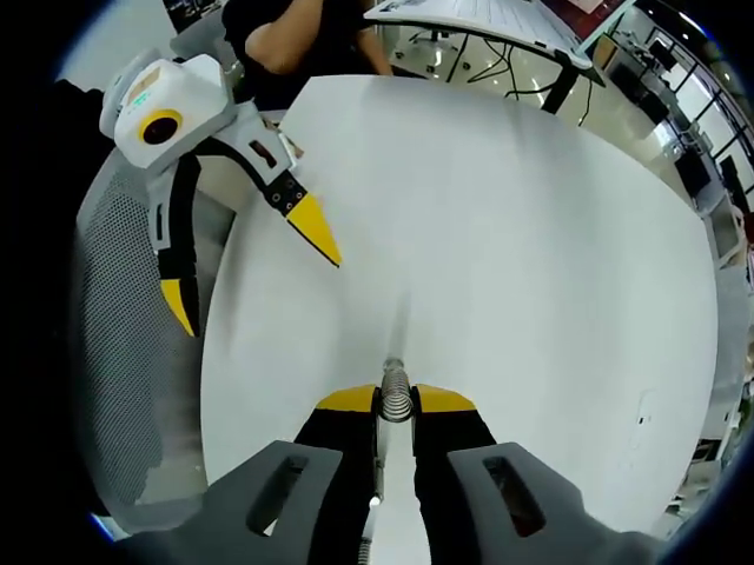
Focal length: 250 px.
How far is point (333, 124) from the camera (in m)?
0.273
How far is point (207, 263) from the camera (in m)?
0.224
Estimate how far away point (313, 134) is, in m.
0.269
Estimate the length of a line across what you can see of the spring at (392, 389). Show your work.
True span ≈ 1.4 cm
Opposite edges: (380, 389), (409, 390)
Apparent span = √((409 − 380)² + (390 − 389)²) = 29 px
